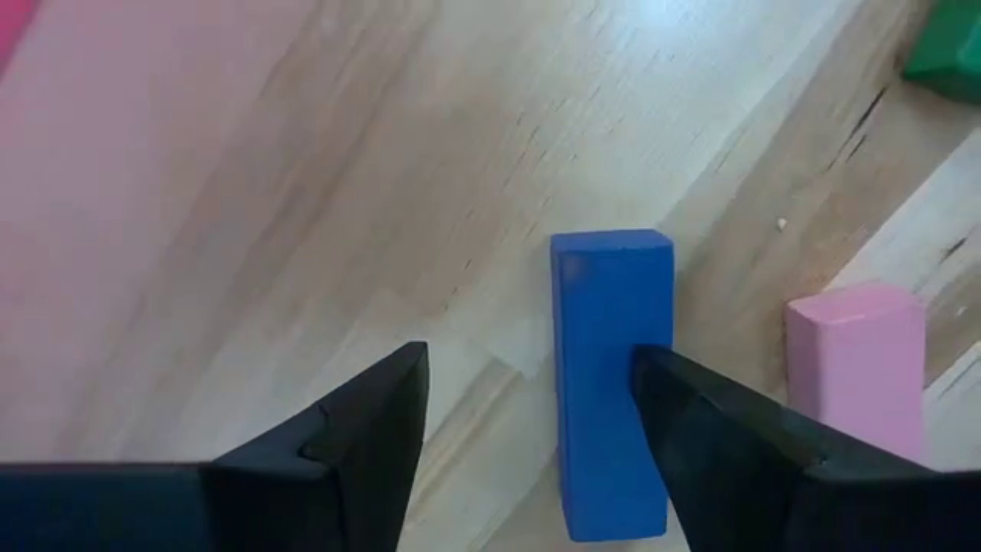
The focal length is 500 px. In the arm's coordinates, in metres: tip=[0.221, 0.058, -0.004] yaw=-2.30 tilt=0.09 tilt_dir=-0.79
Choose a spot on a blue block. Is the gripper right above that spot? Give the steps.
Blue block: pixel (610, 376)
Where the gripper would land: (536, 351)
Error right in the image ≈ 0.015 m
Error up in the image ≈ 0.000 m
Image right, in the arm's axes = (cos(yaw), sin(yaw)) = (cos(-2.30), sin(-2.30)) = (-0.666, -0.746)
Image up, in the arm's axes = (-sin(yaw), cos(yaw)) = (0.746, -0.666)
Move = error right · image right + error up · image up = 0.015 · (-0.666, -0.746) + 0.000 · (0.746, -0.666) = (-0.010, -0.011) m
New position = tip + move = (0.221, 0.058) + (-0.010, -0.011) = (0.211, 0.047) m
Distance to move = √((-0.010)² + (-0.011)²) = 0.015 m
Lined up (within 0.02 m)? 0.015 < 0.02, so yes
